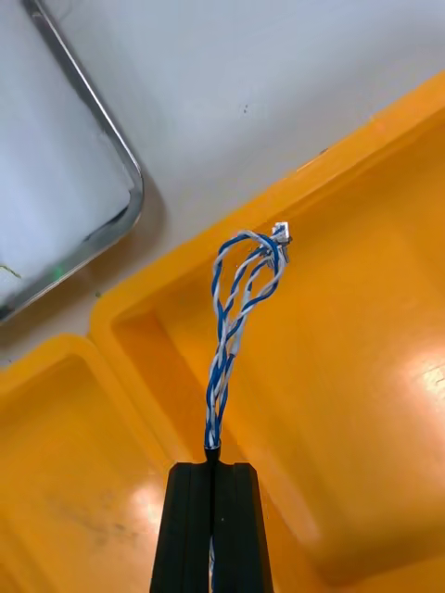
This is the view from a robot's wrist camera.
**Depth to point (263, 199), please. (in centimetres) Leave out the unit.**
21.1

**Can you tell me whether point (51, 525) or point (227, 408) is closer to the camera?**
point (227, 408)

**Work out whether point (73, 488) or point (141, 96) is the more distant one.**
point (73, 488)

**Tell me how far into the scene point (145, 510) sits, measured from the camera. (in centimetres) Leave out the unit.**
34.2

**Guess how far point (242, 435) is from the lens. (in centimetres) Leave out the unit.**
31.1

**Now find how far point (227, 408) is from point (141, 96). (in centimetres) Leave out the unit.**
25.8

